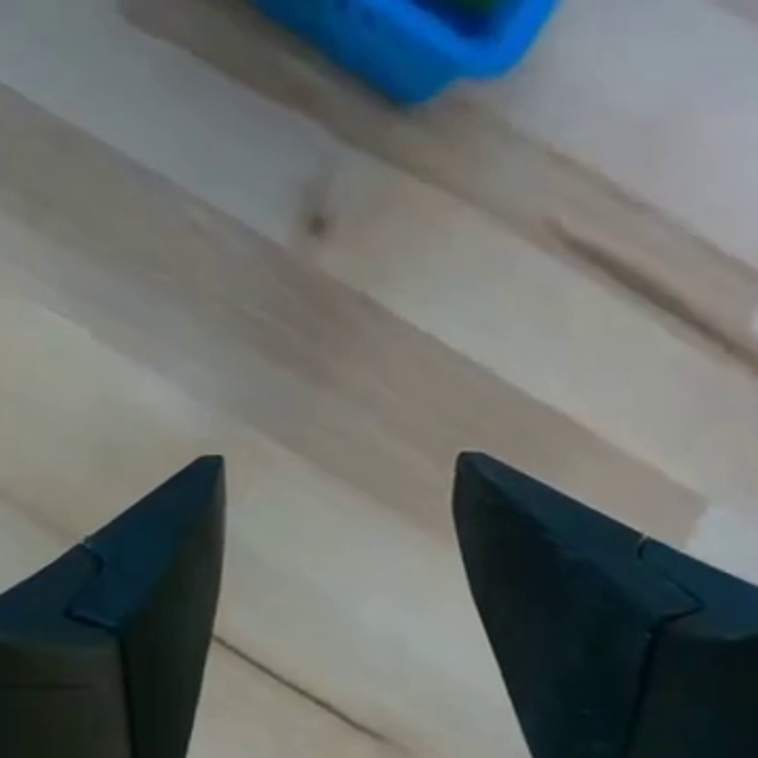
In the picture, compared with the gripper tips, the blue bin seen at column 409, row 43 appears higher.
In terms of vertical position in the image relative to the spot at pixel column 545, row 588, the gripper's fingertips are further up.
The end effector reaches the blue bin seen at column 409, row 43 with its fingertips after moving 1.1 centimeters to the right, 6.9 centimeters up and 4.3 centimeters forward.
